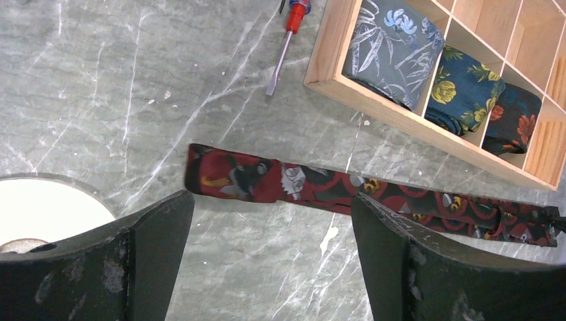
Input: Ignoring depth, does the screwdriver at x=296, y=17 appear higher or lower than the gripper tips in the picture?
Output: higher
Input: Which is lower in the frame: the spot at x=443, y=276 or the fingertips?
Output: the spot at x=443, y=276
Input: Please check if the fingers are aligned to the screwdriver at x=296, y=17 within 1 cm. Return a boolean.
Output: false
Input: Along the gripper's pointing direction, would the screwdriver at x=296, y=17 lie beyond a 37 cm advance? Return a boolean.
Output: false
